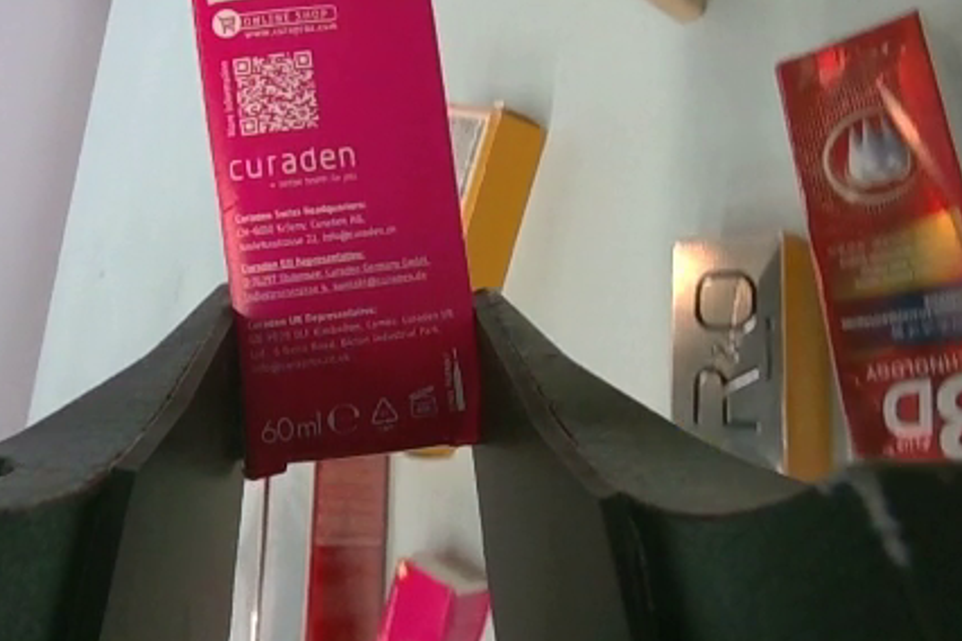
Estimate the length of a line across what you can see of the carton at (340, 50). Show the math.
Physical size ≈ 3.6 cm
Endpoints: (200, 67), (435, 40)
Size in pixels = sqrt((435 - 200)^2 + (67 - 40)^2) = 237 px
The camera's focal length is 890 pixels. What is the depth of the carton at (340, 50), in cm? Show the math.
Depth = focal length * physical size / size in pixels = 890 * 3.6 / 237 = 13.5 cm
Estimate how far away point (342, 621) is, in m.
0.469
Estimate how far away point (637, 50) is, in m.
0.454
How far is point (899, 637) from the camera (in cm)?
3.2
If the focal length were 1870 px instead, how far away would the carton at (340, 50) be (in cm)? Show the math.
Depth = focal length * physical size / size in pixels = 1870 * 3.6 / 237 = 28.4 cm
